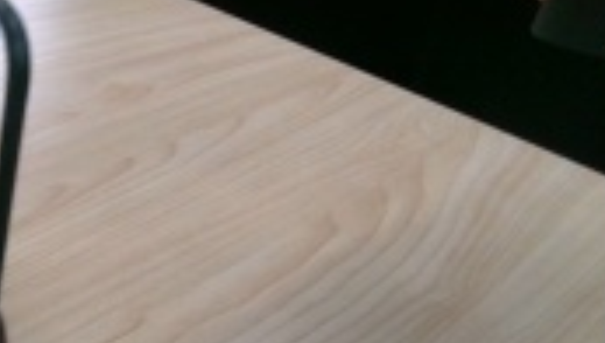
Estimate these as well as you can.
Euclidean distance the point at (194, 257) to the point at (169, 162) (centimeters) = 9
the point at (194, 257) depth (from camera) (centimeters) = 34
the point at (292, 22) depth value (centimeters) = 145
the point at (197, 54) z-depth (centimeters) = 56
